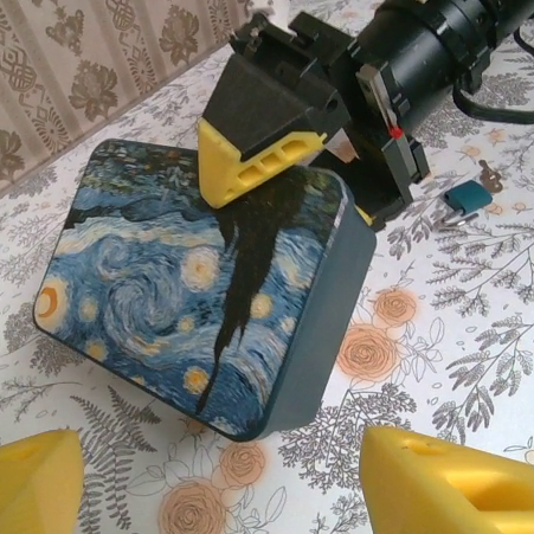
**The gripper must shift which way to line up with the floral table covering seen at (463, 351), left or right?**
right

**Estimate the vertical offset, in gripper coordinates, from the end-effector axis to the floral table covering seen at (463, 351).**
down 3.8 inches

